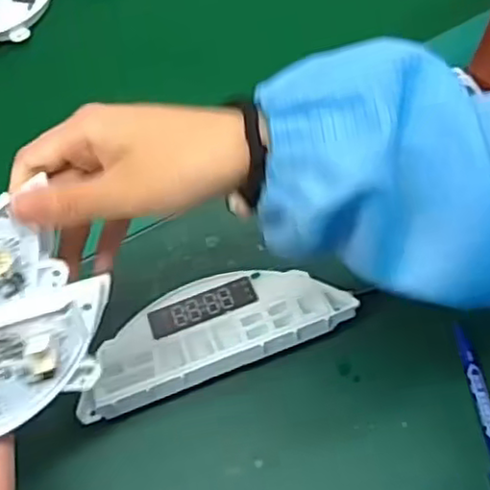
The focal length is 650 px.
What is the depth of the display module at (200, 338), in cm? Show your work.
Edges: (76, 415), (359, 301)
True size ≈ 20.4 cm
Apparent size = √((359 - 76)² + (415 - 301)²) = 305 px
Distance from the camera = focal length × true size / apparent size = 650 × 20.4 / 305 = 43.5 cm
